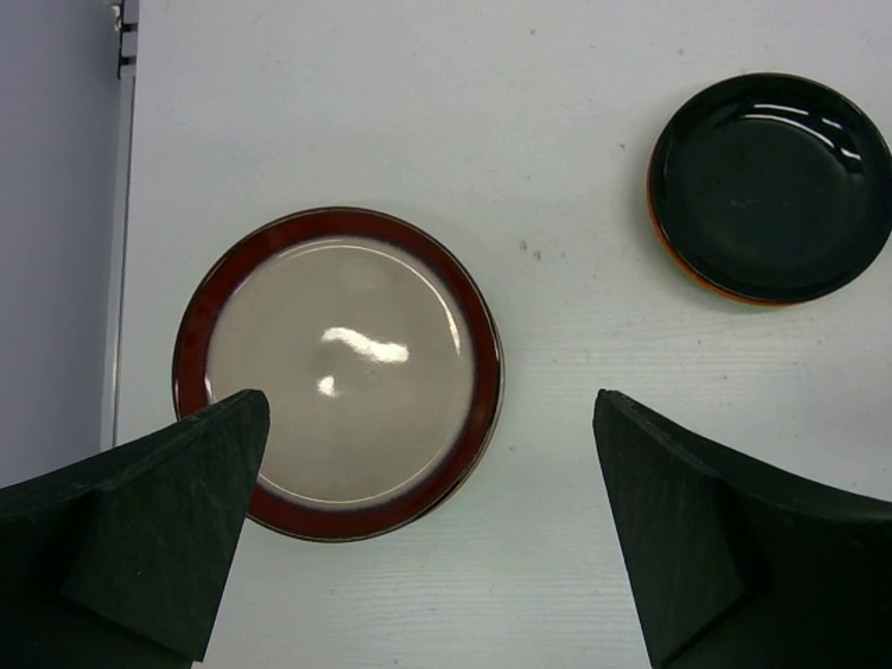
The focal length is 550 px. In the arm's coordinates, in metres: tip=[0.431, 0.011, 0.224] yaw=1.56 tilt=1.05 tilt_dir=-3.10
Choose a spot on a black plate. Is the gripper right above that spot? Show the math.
Black plate: at (770, 181)
Where the gripper would land: (471, 418)
Offset right in the image ≈ 0.194 m
Offset up in the image ≈ 0.149 m
Image right, in the arm's axes = (cos(yaw), sin(yaw)) = (cos(1.56), sin(1.56)) = (0.011, 1.000)
Image up, in the arm's axes = (-sin(yaw), cos(yaw)) = (-1.000, 0.011)
Move = offset right × image right + offset up × image up = 0.194 × (0.011, 1.000) + 0.149 × (-1.000, 0.011) = (-0.147, 0.196) m
Target = tip + move = (0.431, 0.011) + (-0.147, 0.196) = (0.284, 0.207) m
Length of the move = √((-0.147)² + 0.196²) = 0.245 m
Lined up (within 0.02 m)? 0.245 ≥ 0.02, so no
